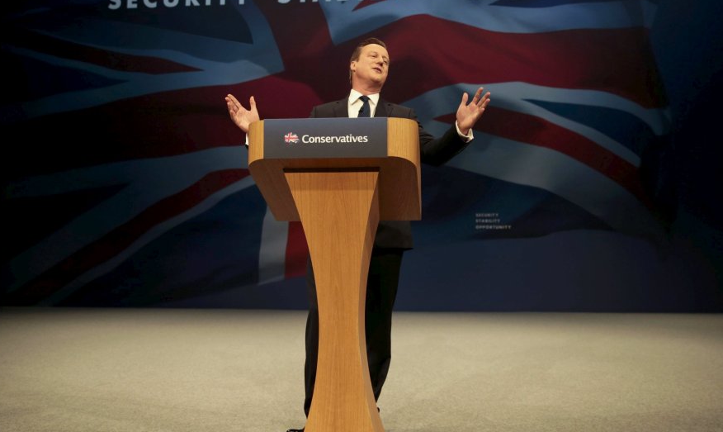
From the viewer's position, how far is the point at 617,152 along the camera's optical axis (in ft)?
17.8

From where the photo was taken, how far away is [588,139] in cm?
548

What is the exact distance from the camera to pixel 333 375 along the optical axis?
1333 mm

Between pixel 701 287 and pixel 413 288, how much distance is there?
2.52m

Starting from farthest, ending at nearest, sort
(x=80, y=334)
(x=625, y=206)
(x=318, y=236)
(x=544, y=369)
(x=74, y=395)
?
(x=625, y=206), (x=80, y=334), (x=544, y=369), (x=74, y=395), (x=318, y=236)

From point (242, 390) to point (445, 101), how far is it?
3865 mm

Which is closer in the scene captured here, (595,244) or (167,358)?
(167,358)

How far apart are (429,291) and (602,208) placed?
1.72 m

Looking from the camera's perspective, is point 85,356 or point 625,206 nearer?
point 85,356

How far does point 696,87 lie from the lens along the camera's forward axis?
5438 millimetres

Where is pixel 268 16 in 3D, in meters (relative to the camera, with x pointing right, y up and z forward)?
(-0.89, 1.90, 5.86)

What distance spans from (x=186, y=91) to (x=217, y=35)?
24.0 inches

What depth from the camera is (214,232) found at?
5.77m

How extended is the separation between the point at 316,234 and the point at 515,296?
4399 millimetres

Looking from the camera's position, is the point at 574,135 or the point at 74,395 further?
the point at 574,135

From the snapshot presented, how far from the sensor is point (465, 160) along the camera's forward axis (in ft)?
18.3

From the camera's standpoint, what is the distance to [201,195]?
5793 mm

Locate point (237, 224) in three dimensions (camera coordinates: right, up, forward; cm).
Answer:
(-117, -8, 574)

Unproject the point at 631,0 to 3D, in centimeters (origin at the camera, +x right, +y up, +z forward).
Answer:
(245, 195, 552)

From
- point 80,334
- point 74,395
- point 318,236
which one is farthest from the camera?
point 80,334

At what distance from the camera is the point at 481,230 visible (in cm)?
551

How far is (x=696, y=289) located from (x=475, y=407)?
405 centimetres

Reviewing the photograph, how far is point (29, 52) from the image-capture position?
608 centimetres
